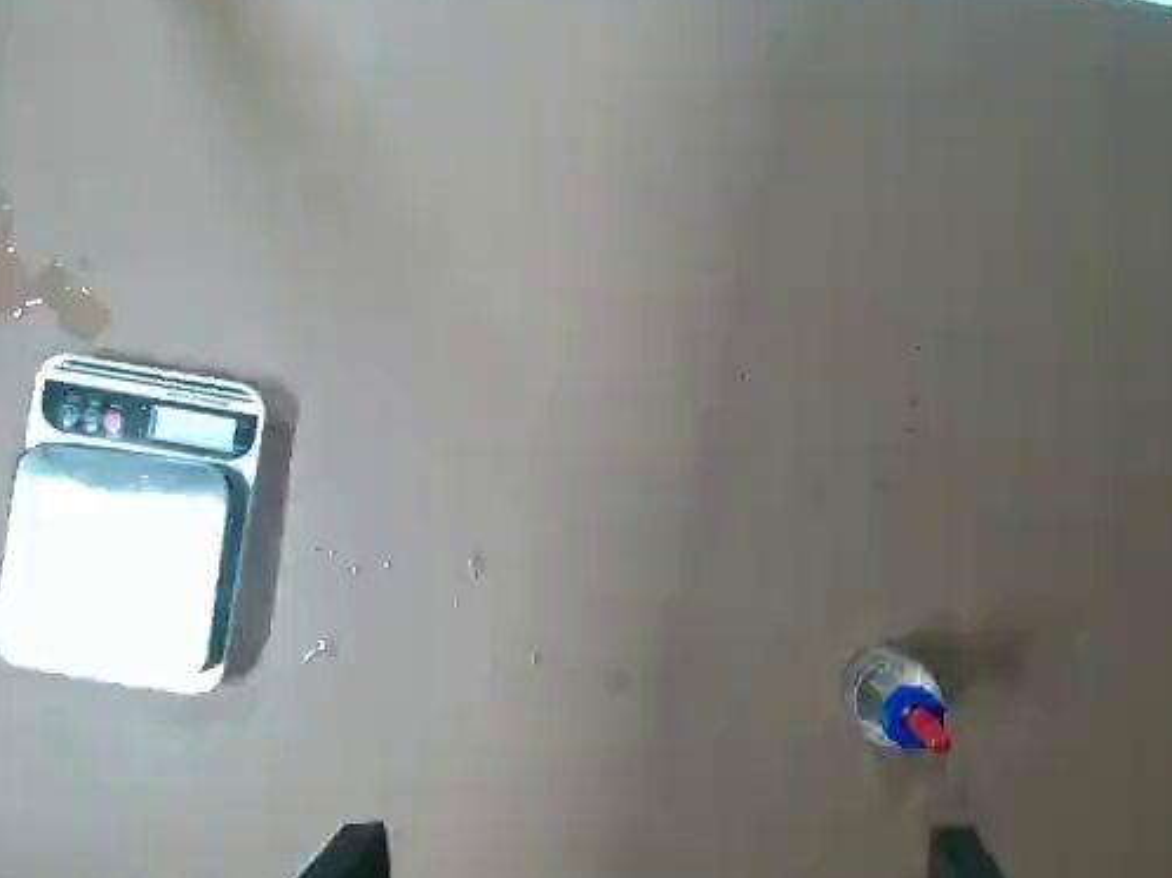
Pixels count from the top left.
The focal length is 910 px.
How wide is the electronic balance at pixel [135, 488], so I know how far to open the claw (centimetres)? No need to be exact. Digits only.
14

Give me the longest visible dimension of the electronic balance at pixel [135, 488]. Measure in centimetres. No need to be exact. Digits only.
20

If I'm looking through this camera, how far away is the electronic balance at pixel [135, 488] (centimetres)? No need to be exact. Digits only.
57

